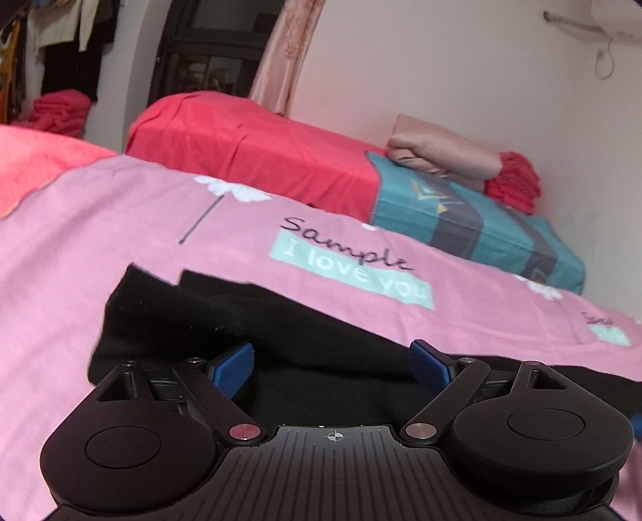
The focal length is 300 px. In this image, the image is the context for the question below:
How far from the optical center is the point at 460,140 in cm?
106.0

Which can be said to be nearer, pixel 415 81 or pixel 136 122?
pixel 136 122

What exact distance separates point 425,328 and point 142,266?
287 millimetres

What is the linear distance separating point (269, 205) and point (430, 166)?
0.911 metres

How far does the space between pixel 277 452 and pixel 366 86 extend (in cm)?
145.8

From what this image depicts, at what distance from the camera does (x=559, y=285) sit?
96.5 centimetres

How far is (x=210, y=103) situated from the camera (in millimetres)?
825

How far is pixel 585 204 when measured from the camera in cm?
101.0

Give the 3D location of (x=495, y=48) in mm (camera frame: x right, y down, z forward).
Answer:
(800, -1101, 1001)

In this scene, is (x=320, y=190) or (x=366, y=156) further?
(x=366, y=156)

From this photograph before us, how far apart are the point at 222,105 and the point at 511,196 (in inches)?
51.90

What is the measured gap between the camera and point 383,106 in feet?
4.050

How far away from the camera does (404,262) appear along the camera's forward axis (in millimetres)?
380

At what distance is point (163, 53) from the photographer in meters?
1.200

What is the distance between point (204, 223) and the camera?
0.302 metres

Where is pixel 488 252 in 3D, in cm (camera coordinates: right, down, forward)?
(51.3, -6.4, 89.2)

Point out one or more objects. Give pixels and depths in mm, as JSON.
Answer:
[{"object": "folded beige blanket", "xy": [441, 148], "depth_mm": 1038}, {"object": "teal striped pillow", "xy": [474, 225], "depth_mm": 858}, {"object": "pink bedsheet", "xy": [100, 225], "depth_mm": 235}, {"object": "red-covered mattress", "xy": [249, 148], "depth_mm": 742}, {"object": "dark cabinet", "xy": [213, 56], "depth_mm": 1247}]

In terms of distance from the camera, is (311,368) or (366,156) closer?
(311,368)
